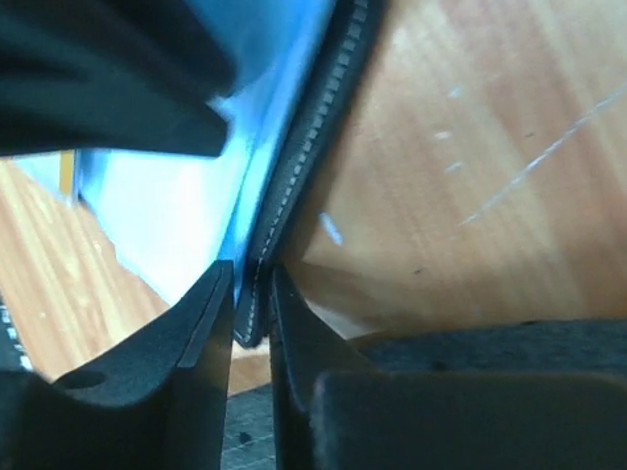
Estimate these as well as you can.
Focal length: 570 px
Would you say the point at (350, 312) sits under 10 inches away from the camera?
yes
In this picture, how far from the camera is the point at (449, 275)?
4.8 inches
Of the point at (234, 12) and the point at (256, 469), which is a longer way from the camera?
the point at (256, 469)
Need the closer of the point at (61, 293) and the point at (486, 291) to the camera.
the point at (486, 291)
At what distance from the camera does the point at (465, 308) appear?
4.8 inches
